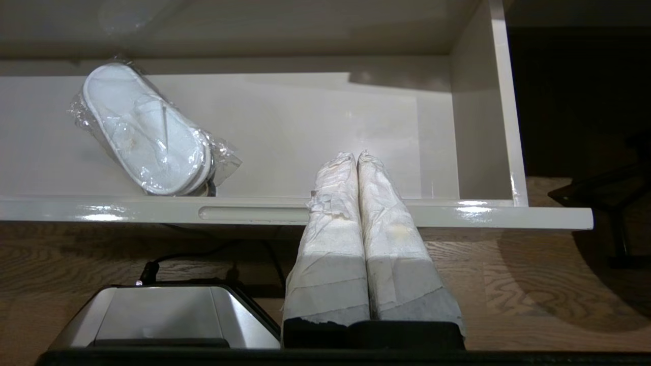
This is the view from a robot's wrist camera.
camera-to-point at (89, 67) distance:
55.6 cm
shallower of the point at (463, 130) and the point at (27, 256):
The point at (463, 130)
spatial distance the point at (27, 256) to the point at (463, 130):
113.1 cm
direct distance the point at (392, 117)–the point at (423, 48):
12.3 cm
